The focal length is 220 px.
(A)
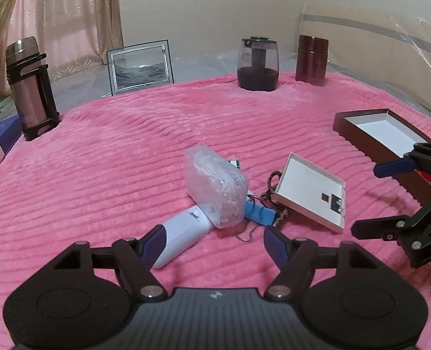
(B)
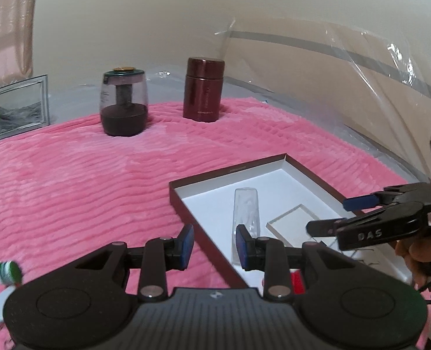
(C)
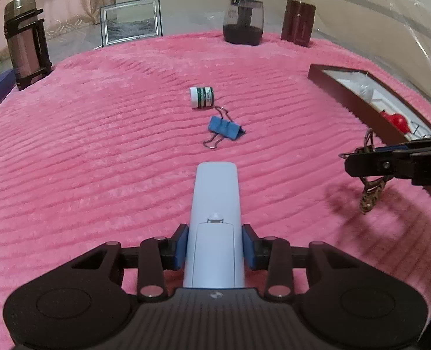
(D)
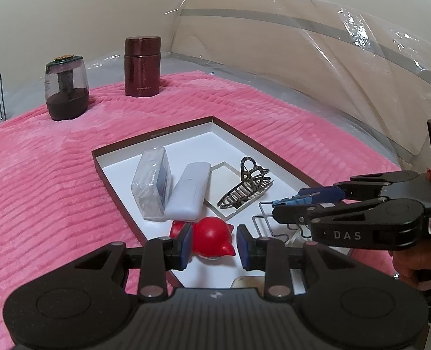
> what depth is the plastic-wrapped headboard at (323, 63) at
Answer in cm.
74.7 centimeters.
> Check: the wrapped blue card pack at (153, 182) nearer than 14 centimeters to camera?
No.
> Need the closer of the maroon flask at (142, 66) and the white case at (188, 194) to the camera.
The white case.
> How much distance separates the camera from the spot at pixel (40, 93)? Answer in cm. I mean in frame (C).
36.1 centimeters.
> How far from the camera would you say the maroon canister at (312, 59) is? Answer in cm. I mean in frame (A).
62.2 centimeters.
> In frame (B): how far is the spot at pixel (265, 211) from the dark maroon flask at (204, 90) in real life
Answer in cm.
40.8 centimeters.
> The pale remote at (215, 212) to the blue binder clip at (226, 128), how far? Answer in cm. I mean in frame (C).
13.5 centimeters.
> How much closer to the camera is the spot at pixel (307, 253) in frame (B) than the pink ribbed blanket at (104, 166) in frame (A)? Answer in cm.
23.4 centimeters.
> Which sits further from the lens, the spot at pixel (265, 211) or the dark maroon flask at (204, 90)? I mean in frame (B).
The dark maroon flask at (204, 90).
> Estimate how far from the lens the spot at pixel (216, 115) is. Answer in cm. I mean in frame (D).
52.6 centimeters.
